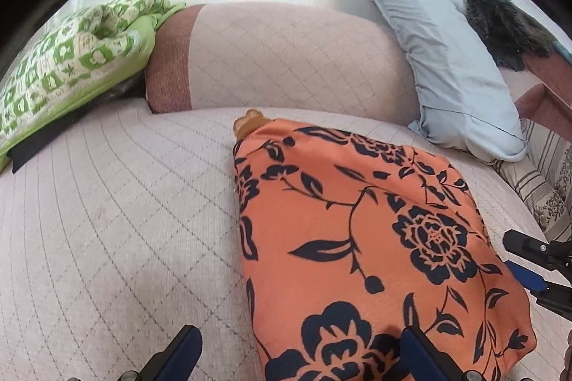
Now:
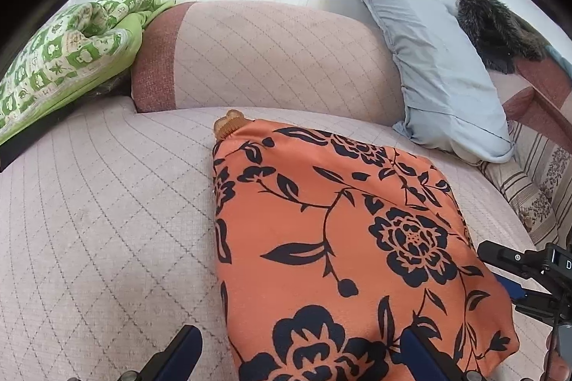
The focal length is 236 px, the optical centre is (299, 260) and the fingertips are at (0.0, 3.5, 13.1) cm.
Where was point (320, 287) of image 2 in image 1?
[348, 284]
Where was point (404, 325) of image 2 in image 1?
[428, 323]
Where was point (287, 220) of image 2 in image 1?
[313, 218]
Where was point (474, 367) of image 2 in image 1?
[492, 365]
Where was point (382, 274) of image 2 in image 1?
[406, 271]
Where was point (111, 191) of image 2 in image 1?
[129, 190]
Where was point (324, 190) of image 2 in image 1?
[347, 188]
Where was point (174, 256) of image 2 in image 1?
[196, 255]
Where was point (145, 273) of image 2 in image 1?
[166, 271]
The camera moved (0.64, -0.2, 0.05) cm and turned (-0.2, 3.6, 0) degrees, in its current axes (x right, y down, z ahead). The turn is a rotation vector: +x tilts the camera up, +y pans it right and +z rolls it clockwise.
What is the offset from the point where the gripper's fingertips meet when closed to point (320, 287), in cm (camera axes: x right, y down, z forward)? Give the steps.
Match in image 1: (348, 284)
Lens distortion: small
Corrected for the turn = (348, 284) rotated by (0.2, -3.6, 0) degrees = (333, 283)
Shift in x = 333 - 320 = 13 px
Pixels from centre = 333 - 299 = 34 px
Depth = (focal length × move right - pixels from centre × move ahead) / shift = (236 × 0.64 - 34 × 0.05) / 13 = (151.04 - 1.7) / 13 = 149.34 / 13 = 11.5 cm
Right of the camera = (x - centre x) × depth / focal length = (320 - 299) × 11.5 / 236 = 1.0 cm
Down from the camera = (y - centre y) × depth / focal length = (287 - 260) × 11.5 / 236 = 1.3 cm
Offset = (right, down, depth) - fingertips = (1.0, 1.3, 11.5) - (0.0, 3.5, 13.1) = (1.0, -2.2, -1.6) cm
Would closing now pinch that exact spot? no
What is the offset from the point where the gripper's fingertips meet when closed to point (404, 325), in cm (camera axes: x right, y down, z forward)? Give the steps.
Match in image 1: (428, 323)
Lens distortion: too large to triangulate
Depth ≈ 12.1 cm
Right of the camera ≈ 6.0 cm
Down from the camera ≈ 3.8 cm
Offset = (right, down, depth) - fingertips = (6.0, 3.8, 12.1) - (0.0, 3.5, 13.1) = (6.0, 0.3, -1.0) cm
Would closing now pinch that exact spot? no
